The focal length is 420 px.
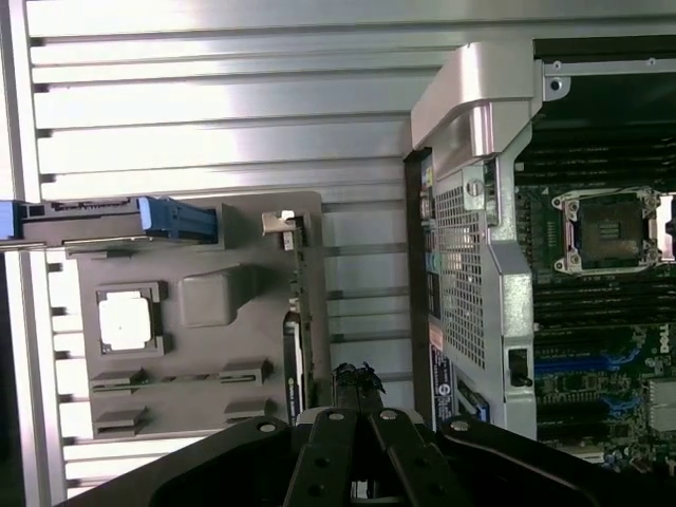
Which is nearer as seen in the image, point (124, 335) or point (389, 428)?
point (389, 428)

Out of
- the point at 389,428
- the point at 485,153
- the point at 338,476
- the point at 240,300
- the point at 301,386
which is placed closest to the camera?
the point at 338,476

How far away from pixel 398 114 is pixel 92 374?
1.183 feet

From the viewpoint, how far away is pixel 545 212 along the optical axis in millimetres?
362

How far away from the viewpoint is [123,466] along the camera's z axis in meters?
0.381

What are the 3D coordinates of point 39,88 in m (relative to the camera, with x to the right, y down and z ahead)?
(-0.267, -0.153, 0.369)

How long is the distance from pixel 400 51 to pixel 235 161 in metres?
0.179

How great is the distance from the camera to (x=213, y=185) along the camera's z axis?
0.374 metres

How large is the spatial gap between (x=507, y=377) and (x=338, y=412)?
0.137 meters

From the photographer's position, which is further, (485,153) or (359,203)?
(359,203)

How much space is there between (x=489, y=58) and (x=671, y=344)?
0.330 meters

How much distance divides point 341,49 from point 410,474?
37.2 centimetres

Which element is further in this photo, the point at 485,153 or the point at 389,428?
the point at 485,153

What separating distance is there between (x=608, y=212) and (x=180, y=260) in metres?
0.381

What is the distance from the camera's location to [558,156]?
1.179 ft

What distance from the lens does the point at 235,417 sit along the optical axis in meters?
0.355

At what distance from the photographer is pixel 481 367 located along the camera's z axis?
0.806ft

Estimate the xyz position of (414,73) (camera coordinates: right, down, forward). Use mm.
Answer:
(70, -167, 374)

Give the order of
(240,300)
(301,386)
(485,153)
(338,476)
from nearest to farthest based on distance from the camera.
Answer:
1. (338,476)
2. (485,153)
3. (240,300)
4. (301,386)

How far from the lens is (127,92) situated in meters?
0.369

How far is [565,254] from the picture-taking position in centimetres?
36.3

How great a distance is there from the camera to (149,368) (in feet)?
1.214

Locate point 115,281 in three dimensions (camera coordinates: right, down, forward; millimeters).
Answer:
(-196, 21, 366)
